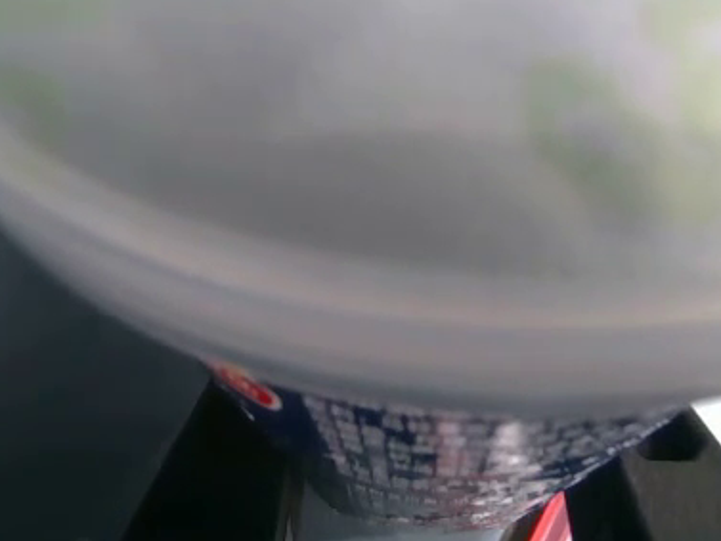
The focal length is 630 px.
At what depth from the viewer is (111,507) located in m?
0.23

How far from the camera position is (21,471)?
0.772 ft

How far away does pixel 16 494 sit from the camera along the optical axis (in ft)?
0.76

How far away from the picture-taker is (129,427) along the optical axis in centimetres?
25.0

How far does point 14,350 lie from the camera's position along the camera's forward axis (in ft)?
0.86

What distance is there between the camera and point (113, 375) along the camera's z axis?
10.28 inches

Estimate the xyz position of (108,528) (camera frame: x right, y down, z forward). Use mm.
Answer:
(-94, 96, 227)

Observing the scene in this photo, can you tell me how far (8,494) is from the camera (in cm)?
23.0

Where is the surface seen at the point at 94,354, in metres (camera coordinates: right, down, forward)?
(-0.113, 0.036, 0.265)

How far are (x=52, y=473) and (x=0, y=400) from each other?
3.9cm

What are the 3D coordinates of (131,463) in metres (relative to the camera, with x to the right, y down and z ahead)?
(-0.090, 0.076, 0.242)

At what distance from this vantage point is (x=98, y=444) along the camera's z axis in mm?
245

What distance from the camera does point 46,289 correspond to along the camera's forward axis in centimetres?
27.9
